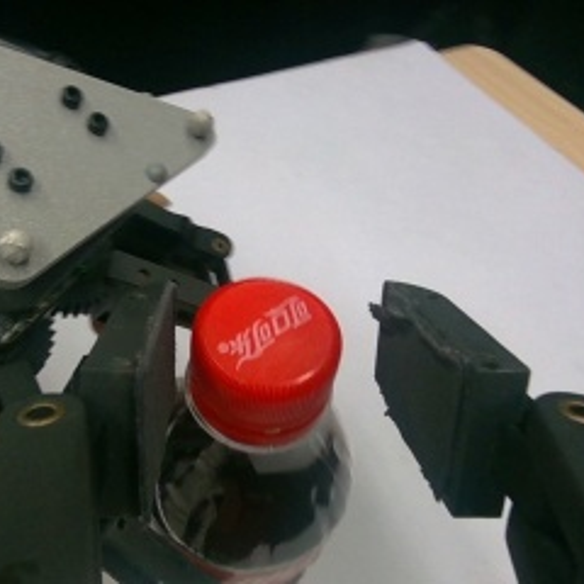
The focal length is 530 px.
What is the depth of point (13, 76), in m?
0.098
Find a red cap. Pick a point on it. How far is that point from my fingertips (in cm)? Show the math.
Where the fingertips would meet: pixel (272, 322), depth ≈ 11.2 cm
Red cap: pixel (264, 329), depth ≈ 10.3 cm
Ahead = object depth - fingertip depth = 10.3 - 11.2 = -0.9 cm
Right of the fingertips ≈ -0.2 cm
Down from the fingertips ≈ 0.1 cm
Total distance = √(ahead² + right² + down²) = √((-0.9)² + (-0.2)² + 0.1²) = 0.9 cm
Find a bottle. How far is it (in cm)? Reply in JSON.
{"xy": [254, 475], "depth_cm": 12.3}
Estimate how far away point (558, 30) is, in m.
1.316
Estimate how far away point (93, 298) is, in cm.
15.7
